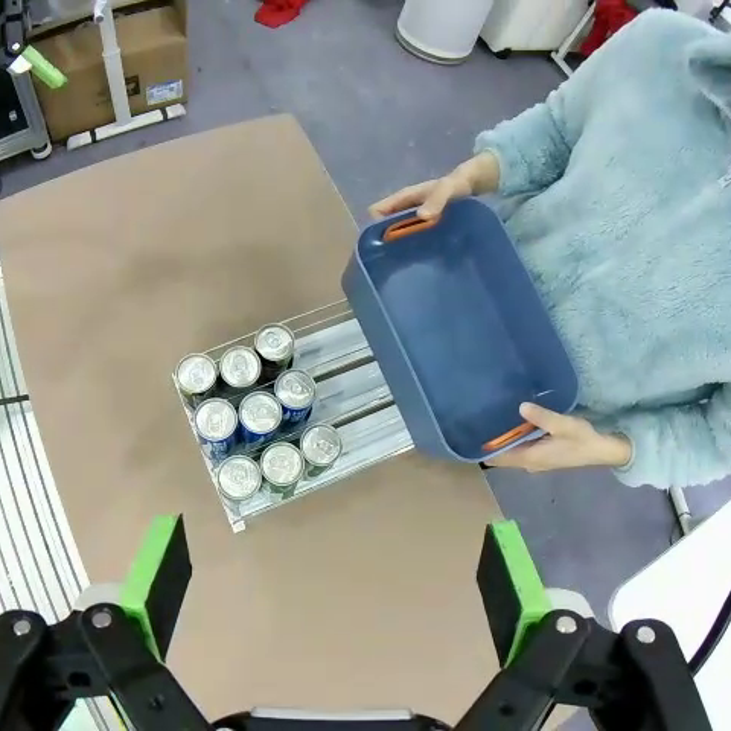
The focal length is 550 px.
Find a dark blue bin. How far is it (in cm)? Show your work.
Location: (459, 331)
Edges: (405, 213), (512, 445)
Size in pixels = √((512 − 405)² + (445 − 213)²) = 255 px
Real size ≈ 29.0 cm
Depth = focal length × real size / size in pixels = 550 × 29.0 / 255 = 62.5 cm
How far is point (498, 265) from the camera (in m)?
0.653
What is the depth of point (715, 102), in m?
0.373
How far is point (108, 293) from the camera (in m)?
0.813
